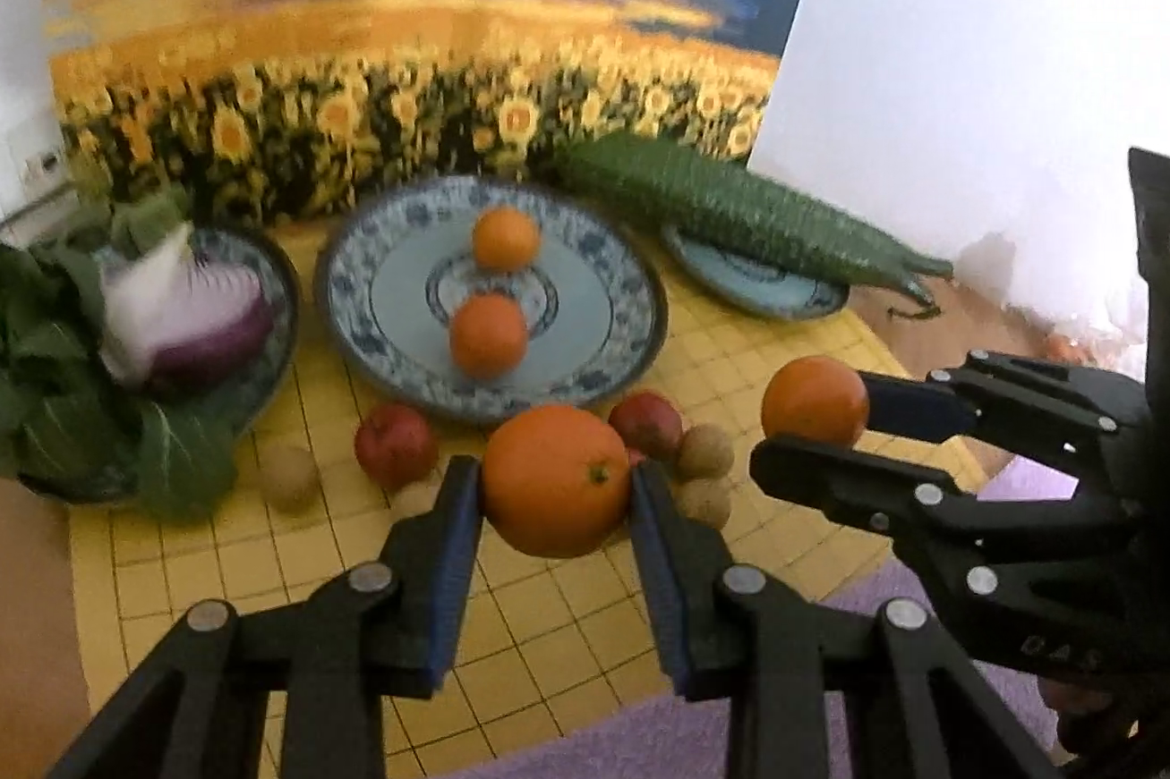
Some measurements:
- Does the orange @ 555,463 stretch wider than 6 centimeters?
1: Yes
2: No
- 2
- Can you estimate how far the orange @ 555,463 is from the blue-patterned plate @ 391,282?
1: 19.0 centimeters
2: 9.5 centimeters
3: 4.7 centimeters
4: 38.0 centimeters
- 1
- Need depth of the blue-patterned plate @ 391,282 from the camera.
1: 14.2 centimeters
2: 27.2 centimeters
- 2
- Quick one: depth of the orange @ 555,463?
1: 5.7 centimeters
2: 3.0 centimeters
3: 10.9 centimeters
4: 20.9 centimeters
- 3
